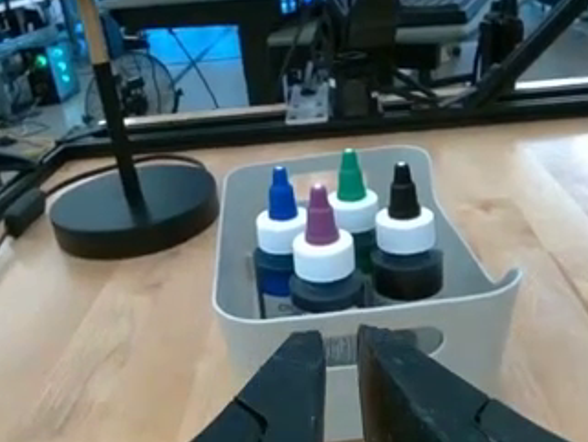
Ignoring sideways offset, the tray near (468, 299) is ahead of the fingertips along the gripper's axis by 12.9 centimetres.
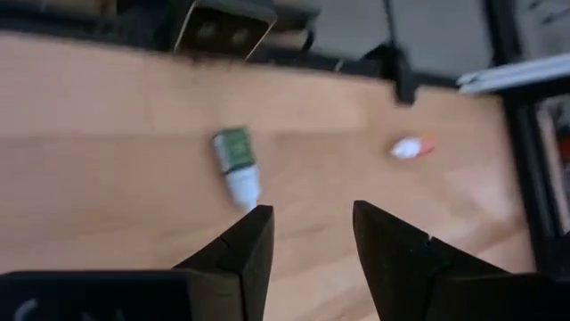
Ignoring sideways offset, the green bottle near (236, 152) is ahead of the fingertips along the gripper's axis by 5.2 centimetres.
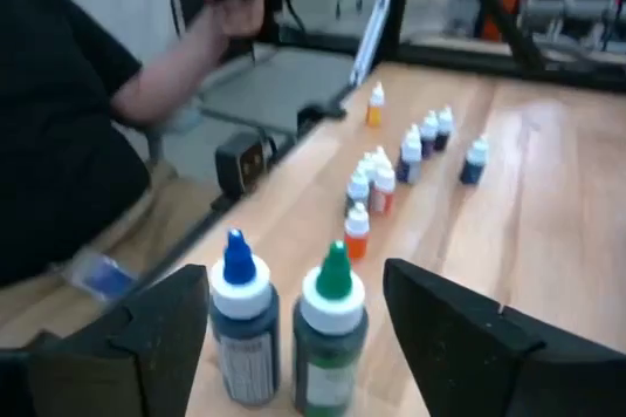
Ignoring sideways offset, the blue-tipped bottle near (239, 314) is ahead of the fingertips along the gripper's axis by 4.5 centimetres.
